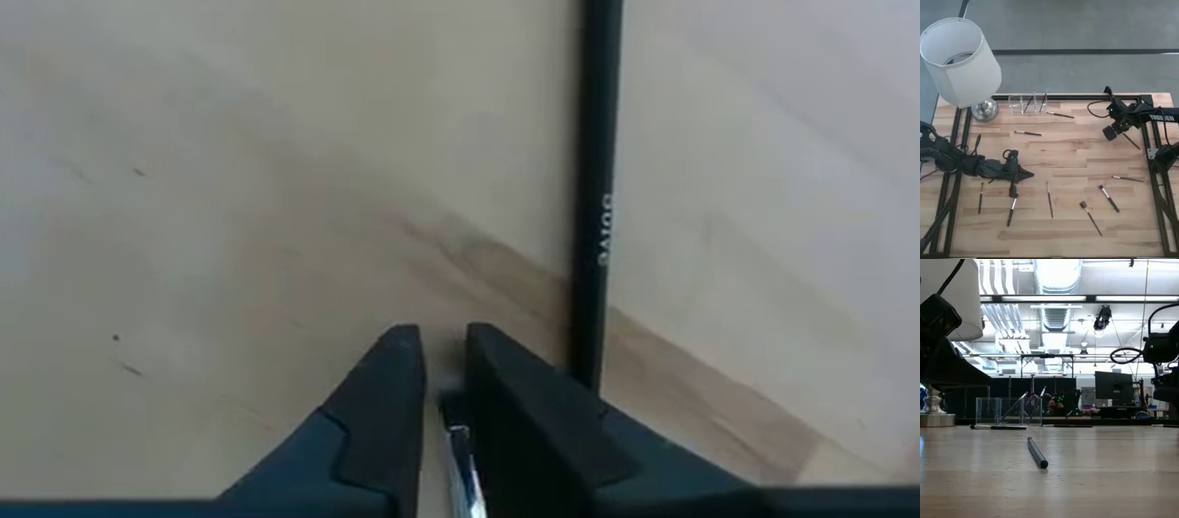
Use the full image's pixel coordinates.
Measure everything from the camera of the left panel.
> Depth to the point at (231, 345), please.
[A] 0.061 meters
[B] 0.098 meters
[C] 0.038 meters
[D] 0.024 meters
[B]
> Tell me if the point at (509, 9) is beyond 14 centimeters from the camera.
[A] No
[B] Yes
[A]
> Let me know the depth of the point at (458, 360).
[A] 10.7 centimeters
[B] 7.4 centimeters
[A]
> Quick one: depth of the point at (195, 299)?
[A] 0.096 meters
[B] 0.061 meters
[A]
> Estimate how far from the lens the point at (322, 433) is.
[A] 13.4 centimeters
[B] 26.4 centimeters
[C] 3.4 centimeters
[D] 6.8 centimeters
[D]
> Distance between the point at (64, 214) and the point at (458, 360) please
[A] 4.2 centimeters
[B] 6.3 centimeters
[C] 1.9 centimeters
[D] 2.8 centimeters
[B]
